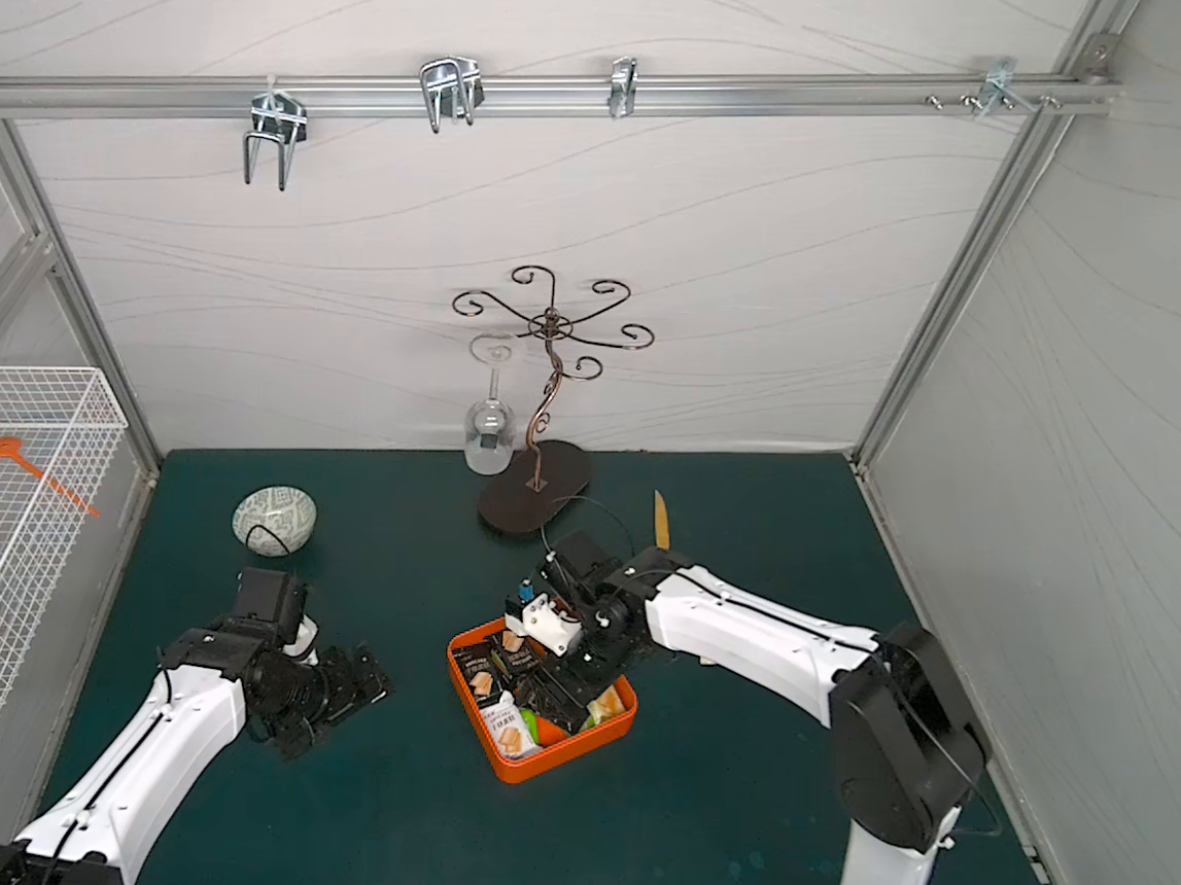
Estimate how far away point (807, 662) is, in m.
0.530
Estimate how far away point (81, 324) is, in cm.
103.4
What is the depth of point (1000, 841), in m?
0.867
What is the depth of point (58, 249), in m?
0.958
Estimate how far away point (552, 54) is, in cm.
81.6
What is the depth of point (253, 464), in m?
1.252
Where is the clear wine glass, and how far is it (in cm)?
(488, 432), 97.3 cm
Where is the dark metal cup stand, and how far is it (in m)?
(543, 476), 1.166 m
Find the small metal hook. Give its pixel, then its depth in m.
(621, 99), 0.793 m
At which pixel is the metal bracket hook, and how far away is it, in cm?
(998, 86), 78.2 cm
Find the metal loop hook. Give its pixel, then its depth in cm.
(454, 82), 78.6 cm
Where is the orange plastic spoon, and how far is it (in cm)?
(1, 449), 79.7 cm
